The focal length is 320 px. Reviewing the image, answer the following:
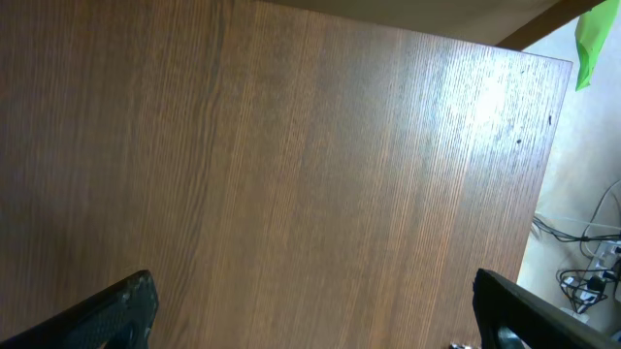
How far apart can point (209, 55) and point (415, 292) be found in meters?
0.361

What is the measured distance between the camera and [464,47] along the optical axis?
13.67 inches

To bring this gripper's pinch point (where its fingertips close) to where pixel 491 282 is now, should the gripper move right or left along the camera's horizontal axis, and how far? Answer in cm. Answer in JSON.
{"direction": "right", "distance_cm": 5.1}

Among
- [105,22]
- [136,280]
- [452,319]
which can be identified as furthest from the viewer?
[452,319]

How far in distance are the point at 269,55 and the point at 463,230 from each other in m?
0.299

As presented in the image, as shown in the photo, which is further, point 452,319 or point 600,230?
point 600,230

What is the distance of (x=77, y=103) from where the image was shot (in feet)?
1.137

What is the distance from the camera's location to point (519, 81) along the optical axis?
35.1cm

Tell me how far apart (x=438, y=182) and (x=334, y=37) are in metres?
0.201

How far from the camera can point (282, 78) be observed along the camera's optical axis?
0.348 m

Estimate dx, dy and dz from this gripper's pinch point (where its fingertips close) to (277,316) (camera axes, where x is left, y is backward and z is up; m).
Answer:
(0.036, -0.278, -0.136)

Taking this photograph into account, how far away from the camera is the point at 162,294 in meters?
0.368

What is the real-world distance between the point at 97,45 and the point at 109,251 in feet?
0.763

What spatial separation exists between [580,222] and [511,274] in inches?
49.70

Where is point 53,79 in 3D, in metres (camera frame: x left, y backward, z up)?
(0.280, -0.344, 0.104)

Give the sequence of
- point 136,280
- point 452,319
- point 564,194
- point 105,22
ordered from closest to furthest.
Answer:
point 136,280 → point 105,22 → point 452,319 → point 564,194

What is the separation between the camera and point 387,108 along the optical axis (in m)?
0.352

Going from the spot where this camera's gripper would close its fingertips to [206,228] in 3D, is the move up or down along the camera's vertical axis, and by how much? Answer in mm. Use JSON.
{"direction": "down", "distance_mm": 28}

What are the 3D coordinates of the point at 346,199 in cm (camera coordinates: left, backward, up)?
(-4.5, -36.1, -3.0)

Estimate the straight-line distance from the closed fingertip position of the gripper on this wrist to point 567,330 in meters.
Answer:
0.061

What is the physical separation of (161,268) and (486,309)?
14.24 inches

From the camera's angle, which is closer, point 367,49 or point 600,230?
point 367,49

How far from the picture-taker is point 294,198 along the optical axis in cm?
36.0

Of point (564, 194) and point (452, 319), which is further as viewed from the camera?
point (564, 194)

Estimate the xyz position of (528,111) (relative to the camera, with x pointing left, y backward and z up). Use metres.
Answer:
(-0.251, -0.355, 0.070)

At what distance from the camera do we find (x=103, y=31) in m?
0.340

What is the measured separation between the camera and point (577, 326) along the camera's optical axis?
6.3 cm
